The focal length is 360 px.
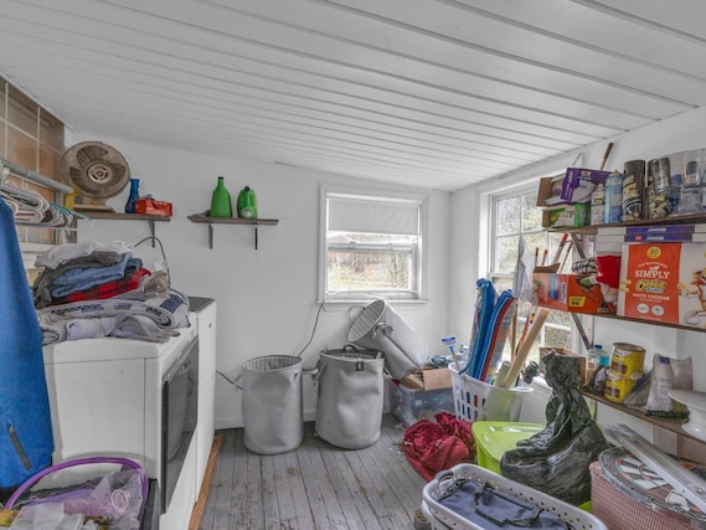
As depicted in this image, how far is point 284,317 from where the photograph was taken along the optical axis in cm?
277

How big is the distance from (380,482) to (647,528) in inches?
50.2

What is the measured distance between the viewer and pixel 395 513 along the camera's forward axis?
6.03 feet

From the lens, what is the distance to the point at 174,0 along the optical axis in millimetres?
1053

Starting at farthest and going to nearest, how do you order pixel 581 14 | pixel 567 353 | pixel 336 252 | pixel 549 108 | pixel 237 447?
pixel 336 252, pixel 237 447, pixel 567 353, pixel 549 108, pixel 581 14

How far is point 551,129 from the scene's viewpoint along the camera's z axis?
5.88 feet

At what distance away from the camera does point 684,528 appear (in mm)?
1059

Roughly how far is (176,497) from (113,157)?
2031 mm

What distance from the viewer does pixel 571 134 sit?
1.84 meters

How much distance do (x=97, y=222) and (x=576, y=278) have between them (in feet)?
9.34

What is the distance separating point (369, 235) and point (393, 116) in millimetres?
1402

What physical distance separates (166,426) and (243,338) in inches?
63.4

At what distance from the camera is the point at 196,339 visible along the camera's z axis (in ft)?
5.31

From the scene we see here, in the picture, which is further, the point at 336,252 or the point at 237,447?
the point at 336,252

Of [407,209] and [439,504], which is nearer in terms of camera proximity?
[439,504]

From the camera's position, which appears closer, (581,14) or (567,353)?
(581,14)

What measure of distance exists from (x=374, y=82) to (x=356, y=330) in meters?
1.84

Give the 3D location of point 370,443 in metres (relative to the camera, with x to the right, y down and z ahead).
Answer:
(0.11, 1.22, 2.44)

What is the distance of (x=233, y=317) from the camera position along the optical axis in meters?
2.64

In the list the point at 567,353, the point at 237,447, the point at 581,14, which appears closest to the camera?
the point at 581,14

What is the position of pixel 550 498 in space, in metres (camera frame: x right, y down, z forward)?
(0.70, 0.83, 1.30)

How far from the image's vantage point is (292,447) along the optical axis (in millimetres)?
2354

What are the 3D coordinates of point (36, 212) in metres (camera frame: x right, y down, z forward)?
(-1.05, -0.17, 1.12)
